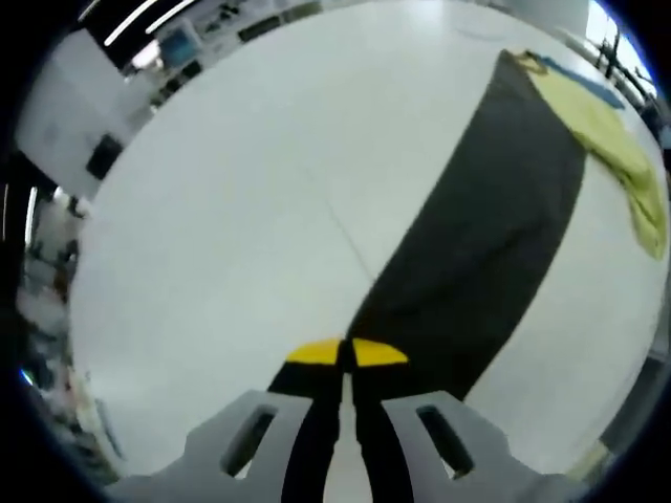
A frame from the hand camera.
Operator: Would the grey sleeve at pixel column 477, row 241 be farther from the viewpoint than the spot at pixel column 371, row 351? (Y/N)
Robot: Y
Operator: The spot at pixel column 239, row 154 is how far from the camera? Give it in centimeters.
Robot: 20.6
Operator: The grey sleeve at pixel column 477, row 241 and the spot at pixel column 239, row 154: distance? Give it in centimeters.
Robot: 23.2
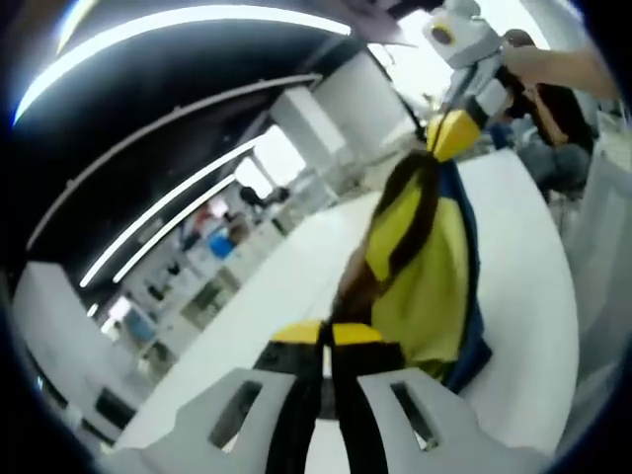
Operator: Would the garment at pixel column 425, row 267 be farther from the viewpoint than the spot at pixel column 303, row 195? (Y/N)
Robot: N
Operator: The spot at pixel column 289, row 173 is how far from the camera? Give it in centimeters.
Robot: 635.4
Operator: The spot at pixel column 198, row 177 and the garment at pixel column 425, row 267: distance? Give it in centimeters.
Robot: 585.3
